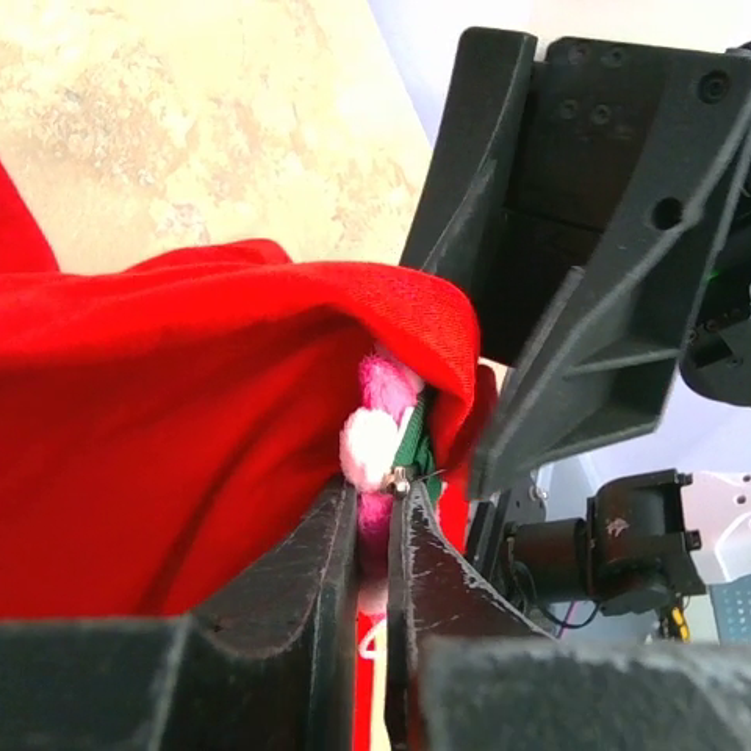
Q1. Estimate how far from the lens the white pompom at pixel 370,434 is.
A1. 13.6 cm

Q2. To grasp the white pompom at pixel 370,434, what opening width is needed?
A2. 1.1 cm

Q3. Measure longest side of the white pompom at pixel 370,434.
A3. 1.7 cm

